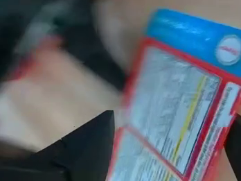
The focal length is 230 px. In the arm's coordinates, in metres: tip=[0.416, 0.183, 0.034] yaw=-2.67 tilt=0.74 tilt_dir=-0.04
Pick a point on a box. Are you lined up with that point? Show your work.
Box: at (183, 113)
Spot straight below the gripper: (178, 123)
Gap right in the picture ≈ 0.004 m
Gap up in the picture ≈ 0.005 m
Picture right, in the arm's axes = (cos(yaw), sin(yaw)) = (cos(-2.67), sin(-2.67)) = (-0.891, -0.454)
Picture up, in the arm's axes = (-sin(yaw), cos(yaw)) = (0.454, -0.891)
Move = gap right × picture right + gap up × picture up = 0.004 × (-0.891, -0.454) + 0.005 × (0.454, -0.891) = (-0.001, -0.006) m
Target = tip + move = (0.416, 0.183) + (-0.001, -0.006) = (0.415, 0.177) m
Length of the move = √((-0.001)² + (-0.006)²) = 0.006 m
Lined up (within 0.02 m)? 0.006 < 0.02, so yes
